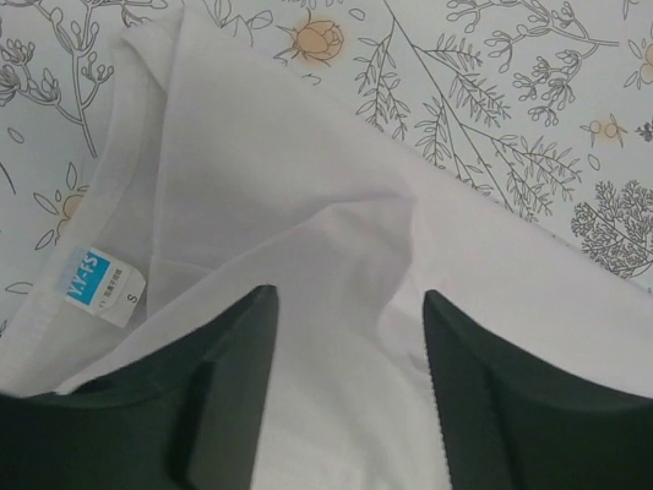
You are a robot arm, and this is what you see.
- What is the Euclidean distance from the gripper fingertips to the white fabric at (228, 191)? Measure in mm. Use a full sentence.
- From the fingertips, the distance to the white fabric comes to 80 millimeters.
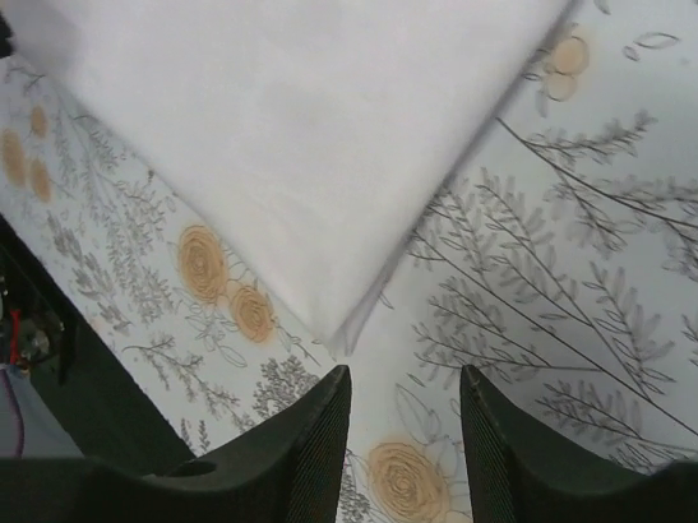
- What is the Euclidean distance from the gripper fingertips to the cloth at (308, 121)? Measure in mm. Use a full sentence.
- From the fingertips, the distance to the cloth comes to 102 millimeters.
